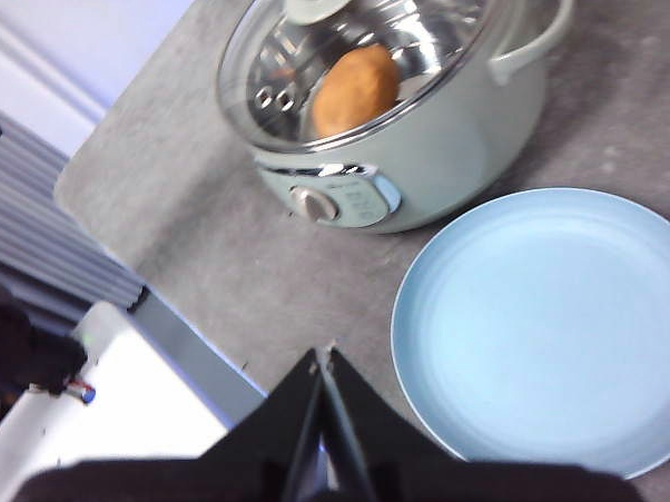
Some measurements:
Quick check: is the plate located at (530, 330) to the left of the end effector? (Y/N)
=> N
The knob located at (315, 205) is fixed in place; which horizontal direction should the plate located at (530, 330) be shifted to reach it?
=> left
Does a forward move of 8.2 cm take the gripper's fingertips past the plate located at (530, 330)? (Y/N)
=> N
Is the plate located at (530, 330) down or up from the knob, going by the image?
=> down
